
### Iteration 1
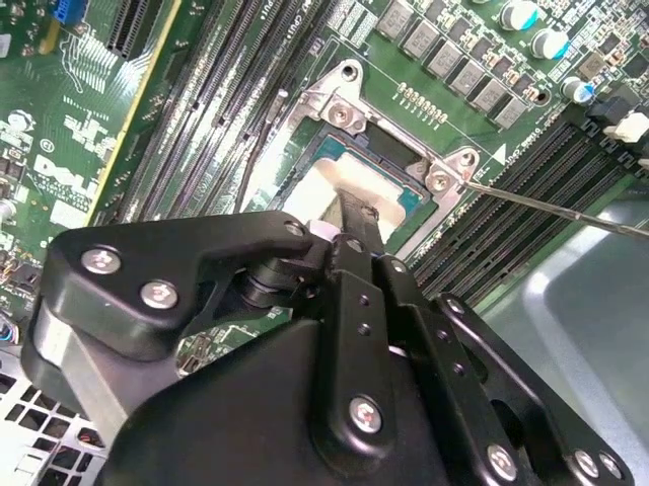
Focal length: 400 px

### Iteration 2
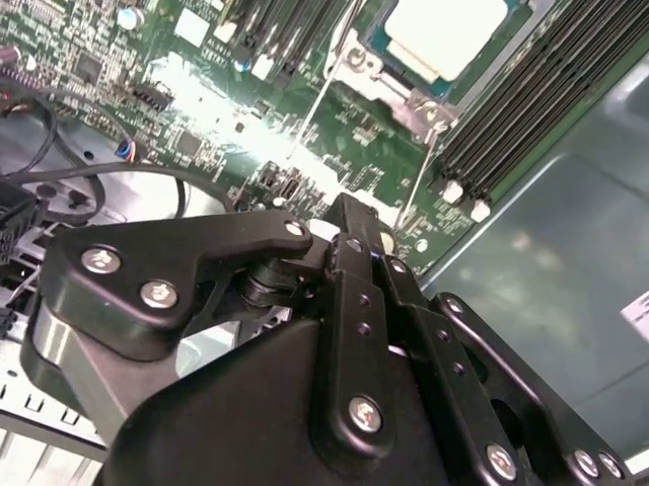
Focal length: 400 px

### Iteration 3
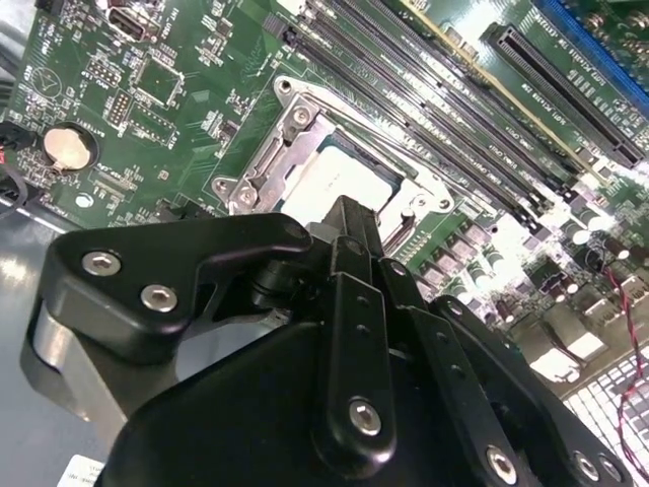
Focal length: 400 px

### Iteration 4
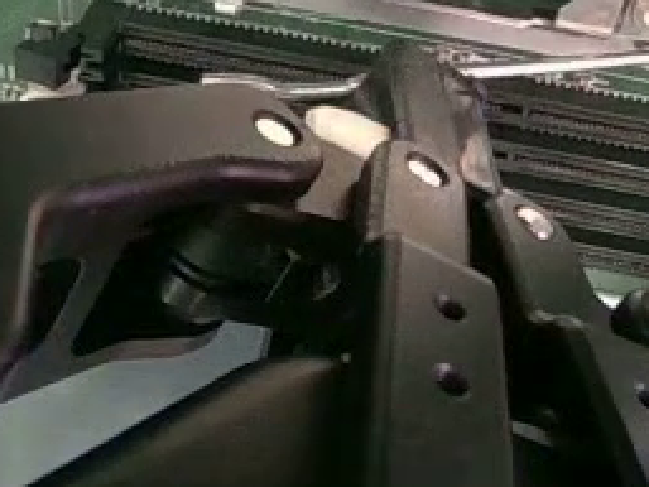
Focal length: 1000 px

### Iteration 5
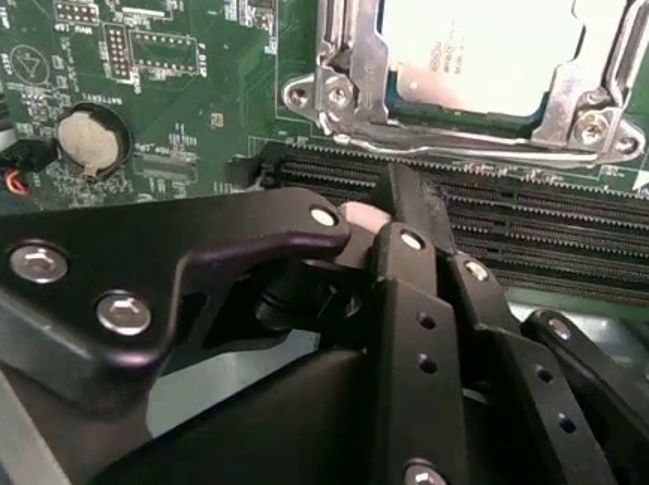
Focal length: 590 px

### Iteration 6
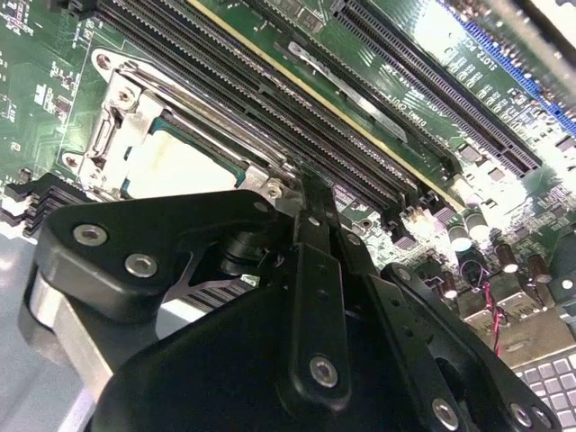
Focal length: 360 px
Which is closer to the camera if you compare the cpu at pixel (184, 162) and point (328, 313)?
point (328, 313)
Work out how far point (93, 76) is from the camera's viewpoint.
140 mm
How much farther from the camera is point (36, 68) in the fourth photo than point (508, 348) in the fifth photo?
67 mm
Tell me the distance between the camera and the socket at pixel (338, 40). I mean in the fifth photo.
157 mm
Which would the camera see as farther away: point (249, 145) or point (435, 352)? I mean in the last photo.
point (249, 145)
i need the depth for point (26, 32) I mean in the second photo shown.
193 mm
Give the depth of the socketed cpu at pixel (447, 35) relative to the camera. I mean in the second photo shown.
183 mm
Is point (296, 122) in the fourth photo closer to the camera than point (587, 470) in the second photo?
no
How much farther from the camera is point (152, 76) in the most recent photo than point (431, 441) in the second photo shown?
62 mm
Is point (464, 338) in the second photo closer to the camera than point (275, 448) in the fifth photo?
no
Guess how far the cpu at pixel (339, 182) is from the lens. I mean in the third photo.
188 mm
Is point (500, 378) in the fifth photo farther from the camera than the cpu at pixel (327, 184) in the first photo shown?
no
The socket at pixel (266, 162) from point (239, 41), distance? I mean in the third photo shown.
51 mm
